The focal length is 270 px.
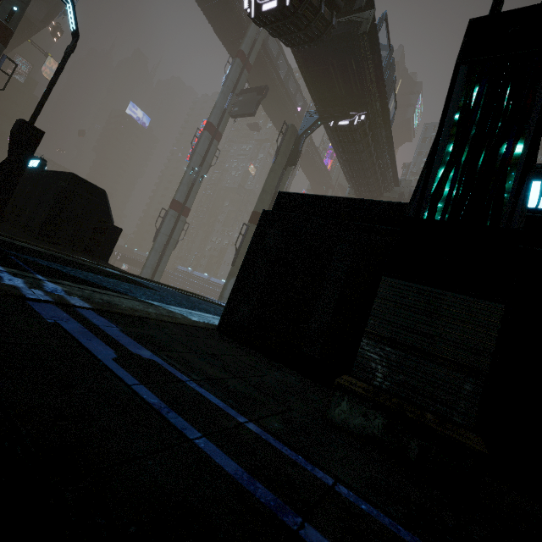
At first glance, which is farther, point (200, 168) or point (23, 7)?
point (200, 168)

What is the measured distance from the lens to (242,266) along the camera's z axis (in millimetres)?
3361

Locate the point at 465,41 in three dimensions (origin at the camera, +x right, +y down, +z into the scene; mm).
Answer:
(1397, -1646, 1947)

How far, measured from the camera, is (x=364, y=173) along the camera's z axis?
2669 centimetres

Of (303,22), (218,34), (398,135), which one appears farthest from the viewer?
(398,135)

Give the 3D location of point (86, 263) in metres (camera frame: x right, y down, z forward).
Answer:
(-3.89, -0.15, 5.72)

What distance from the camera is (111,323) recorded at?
200 centimetres

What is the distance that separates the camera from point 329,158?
6894 centimetres

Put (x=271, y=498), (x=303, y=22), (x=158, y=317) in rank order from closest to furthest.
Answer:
(x=271, y=498) → (x=158, y=317) → (x=303, y=22)

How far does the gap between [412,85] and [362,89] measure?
65593 mm

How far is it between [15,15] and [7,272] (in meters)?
23.5

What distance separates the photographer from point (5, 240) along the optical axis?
4.42 m

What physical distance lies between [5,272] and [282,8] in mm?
16205

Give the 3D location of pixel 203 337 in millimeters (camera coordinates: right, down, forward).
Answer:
(-676, 668, 2723)

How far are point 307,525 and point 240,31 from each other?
42.4m

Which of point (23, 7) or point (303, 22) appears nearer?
point (303, 22)

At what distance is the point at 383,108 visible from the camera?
21.0m

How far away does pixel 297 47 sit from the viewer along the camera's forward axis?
1636 centimetres

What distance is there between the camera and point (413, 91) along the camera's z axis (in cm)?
6725

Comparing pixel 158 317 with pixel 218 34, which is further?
pixel 218 34

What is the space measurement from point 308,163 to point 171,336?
5588cm

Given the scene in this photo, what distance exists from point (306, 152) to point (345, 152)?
27.5 m

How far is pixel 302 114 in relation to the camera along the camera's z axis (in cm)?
4350
